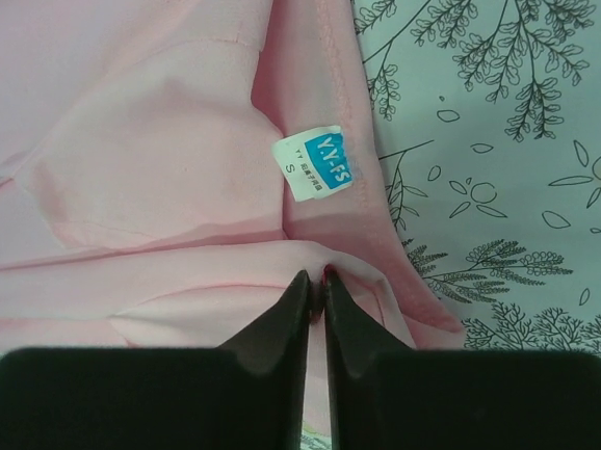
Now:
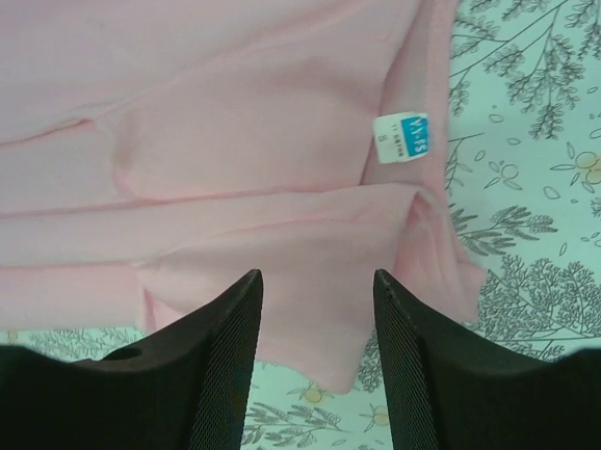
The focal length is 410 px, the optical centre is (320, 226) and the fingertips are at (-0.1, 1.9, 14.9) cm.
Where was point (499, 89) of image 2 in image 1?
[445, 69]
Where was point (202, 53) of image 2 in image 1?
[72, 89]
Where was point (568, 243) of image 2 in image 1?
[592, 289]
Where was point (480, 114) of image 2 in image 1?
[423, 113]
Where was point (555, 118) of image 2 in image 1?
[547, 104]
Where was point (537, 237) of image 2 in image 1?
[540, 281]
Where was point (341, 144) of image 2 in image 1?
[248, 179]
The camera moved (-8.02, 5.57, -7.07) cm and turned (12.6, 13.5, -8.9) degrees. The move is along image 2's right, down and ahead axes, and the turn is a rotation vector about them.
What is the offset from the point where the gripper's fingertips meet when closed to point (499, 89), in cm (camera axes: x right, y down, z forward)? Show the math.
In image 1: (445, 69)
Lens distortion: small
With the camera's turn undone = (445, 69) rotated by (-12.6, -13.5, 8.9) degrees = (355, 182)
Disparity in x = 355 - 499 = -144 px
Pixels from centre = 355 - 320 = 35 px
Depth = (focal length * move right - pixels from centre * move ahead) / disparity = (410 * (-8.02) - 35 * (-7.07)) / (-144) = (-3288.2 - (-247.45)) / (-144) = -3040.75 / (-144) = 21.1 cm
Right of the camera = (x - centre x) * depth / focal length = (499 - 320) * 21.1 / 410 = 9.2 cm
Down from the camera = (y - centre y) * depth / focal length = (89 - 226) * 21.1 / 410 = -7.1 cm
From the fingertips = (right, down, depth) - fingertips = (9.2, -7.1, 21.1) - (-0.1, 1.9, 14.9) = (9.3, -9.0, 6.2) cm
If I closed now, would that point be between the fingertips? no
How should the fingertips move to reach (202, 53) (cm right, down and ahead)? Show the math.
In image 1: (72, 89)
Lens distortion: small
With the camera's turn undone = (72, 89) rotated by (-12.6, -13.5, 8.9) degrees = (-39, 120)
Disparity in x = -39 - 202 = -241 px
Pixels from centre = -39 - 320 = -359 px
Depth = (focal length * move right - pixels from centre * move ahead) / disparity = (410 * (-8.02) - (-359) * (-7.07)) / (-241) = (-3288.2 - 2538.13) / (-241) = -5826.33 / (-241) = 24.2 cm
Right of the camera ≈ -7.1 cm
Down from the camera ≈ -10.3 cm
From the fingertips = (right, down, depth) - fingertips = (-7.1, -10.3, 24.2) - (-0.1, 1.9, 14.9) = (-7.0, -12.2, 9.3) cm
If I closed now, would that point be between the fingertips? no
